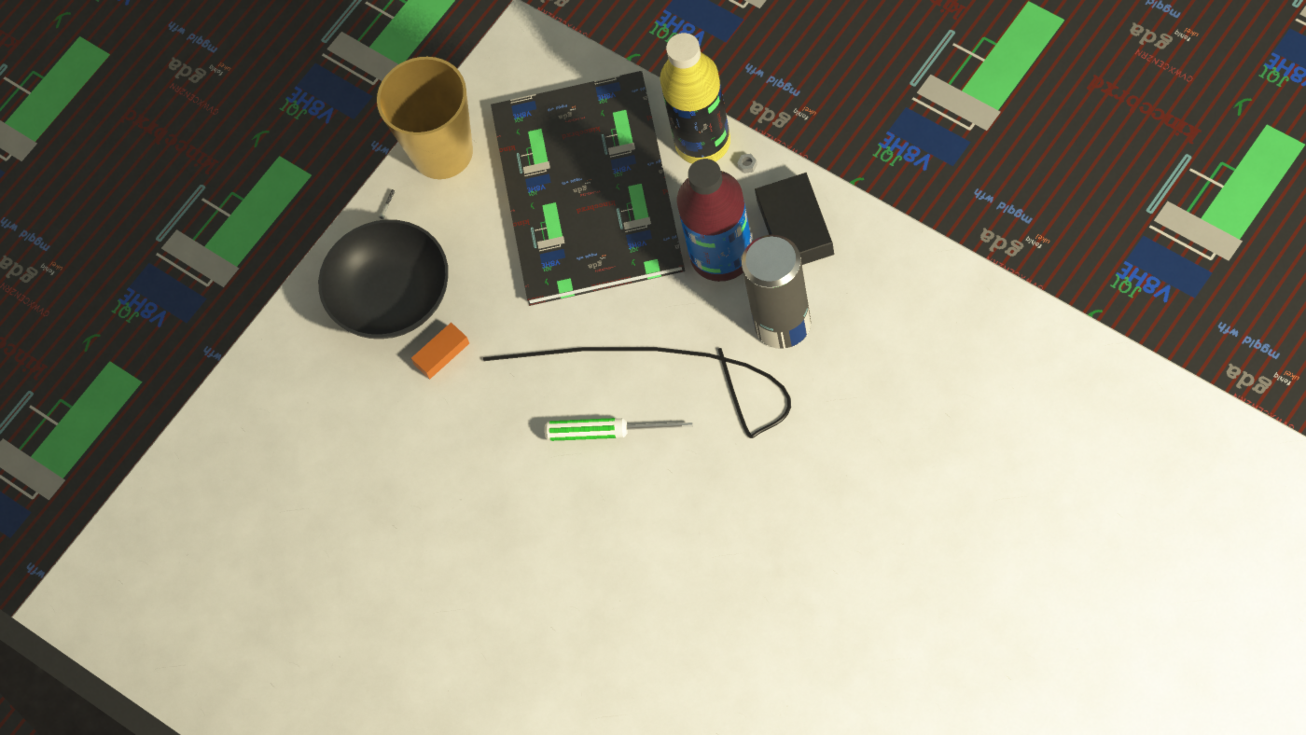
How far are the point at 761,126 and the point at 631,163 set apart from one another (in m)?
0.732

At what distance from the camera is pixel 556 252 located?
2.833 m

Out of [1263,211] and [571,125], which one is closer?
[571,125]

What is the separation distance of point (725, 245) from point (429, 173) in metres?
0.322

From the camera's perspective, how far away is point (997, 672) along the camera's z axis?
2.613 meters

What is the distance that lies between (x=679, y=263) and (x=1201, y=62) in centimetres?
99.7

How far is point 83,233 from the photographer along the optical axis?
142.75 inches

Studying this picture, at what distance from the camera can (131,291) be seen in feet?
11.754

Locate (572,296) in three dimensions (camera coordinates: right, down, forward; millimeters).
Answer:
(-76, -68, 2823)

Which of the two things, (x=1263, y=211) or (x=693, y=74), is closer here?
(x=693, y=74)

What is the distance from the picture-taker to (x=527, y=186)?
2869mm

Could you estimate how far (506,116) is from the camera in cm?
290.5

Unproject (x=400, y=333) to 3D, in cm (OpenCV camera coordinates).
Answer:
(-23.6, -3.2, 278.9)

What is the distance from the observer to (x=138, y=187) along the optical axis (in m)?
3.644

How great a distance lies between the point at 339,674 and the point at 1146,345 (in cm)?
114.0

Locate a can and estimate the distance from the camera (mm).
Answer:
[776, 291], 2664 mm

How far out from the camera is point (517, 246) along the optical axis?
2.841m

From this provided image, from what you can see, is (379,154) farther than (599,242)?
Yes
